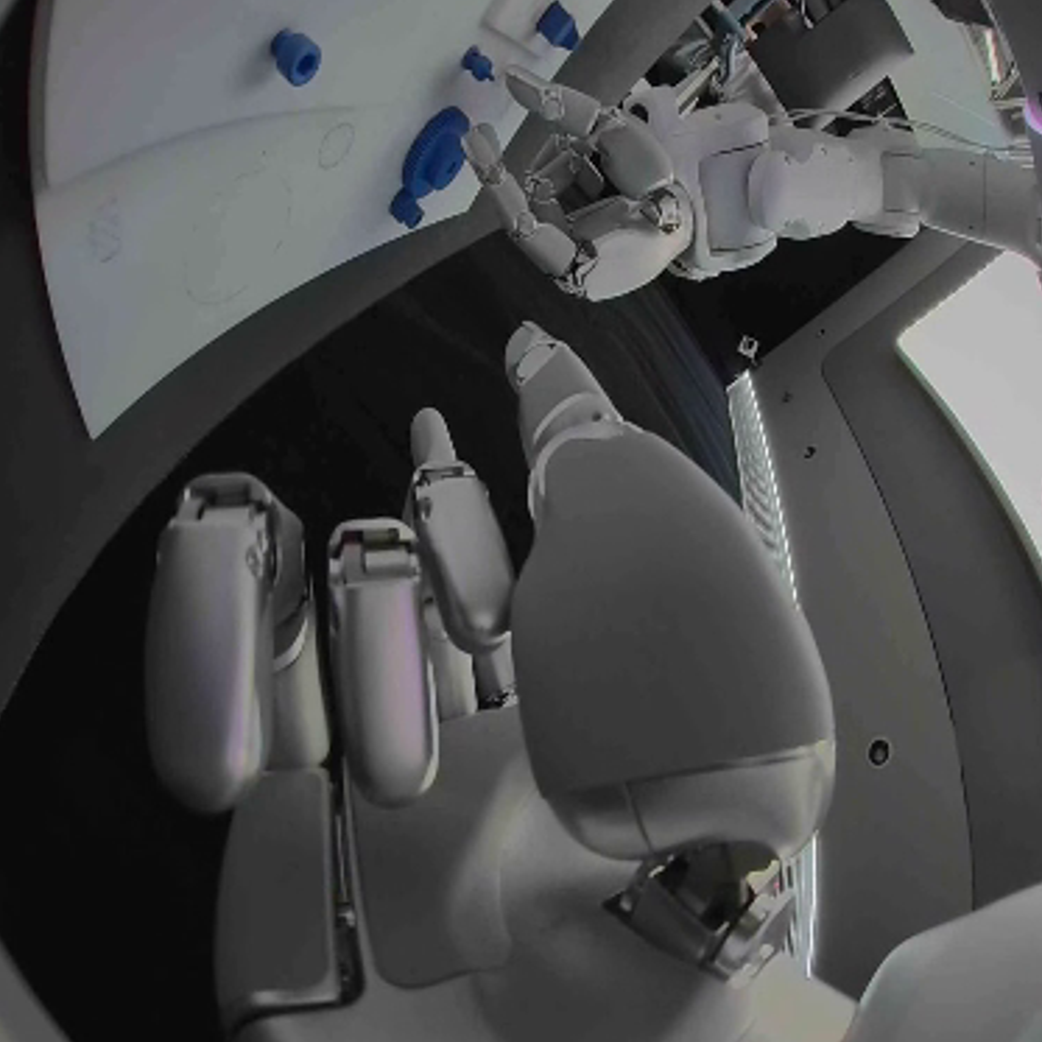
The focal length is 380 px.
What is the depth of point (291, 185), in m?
0.14
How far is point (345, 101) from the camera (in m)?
0.12
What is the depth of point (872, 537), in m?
1.33
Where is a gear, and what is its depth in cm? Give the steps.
Pixel: (426, 163)
Opposite edges: (414, 191), (461, 112)
Apparent size = sqrt((461 - 414)^2 + (191 - 112)^2) = 92 px
True size ≈ 5.6 cm
Distance = focal length * true size / apparent size = 380 * 5.6 / 92 = 23.1 cm
